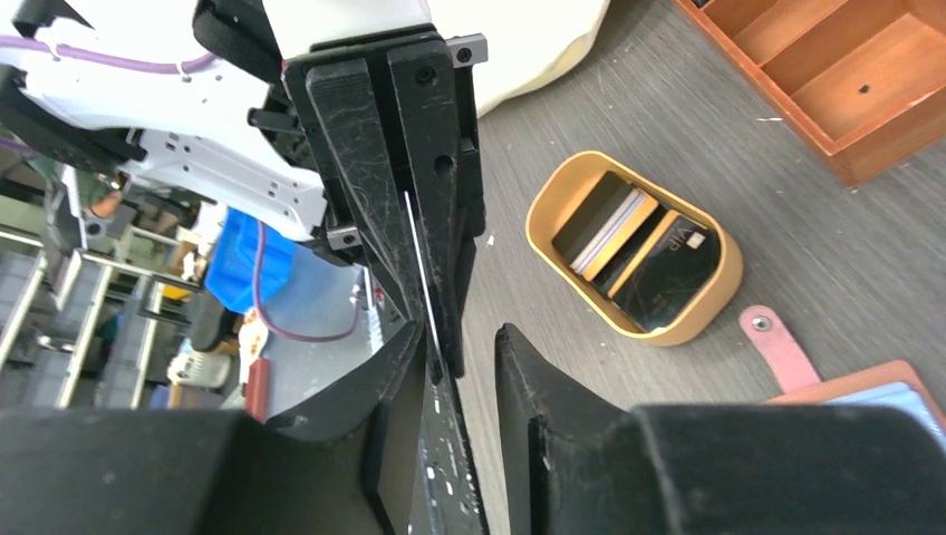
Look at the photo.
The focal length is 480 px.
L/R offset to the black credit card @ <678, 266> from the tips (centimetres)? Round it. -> 16 right
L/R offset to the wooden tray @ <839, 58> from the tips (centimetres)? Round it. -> 26 right
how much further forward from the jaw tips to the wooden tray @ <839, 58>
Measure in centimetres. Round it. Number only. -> 24
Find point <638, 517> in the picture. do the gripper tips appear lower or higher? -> higher
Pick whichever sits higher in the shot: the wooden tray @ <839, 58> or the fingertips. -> the wooden tray @ <839, 58>
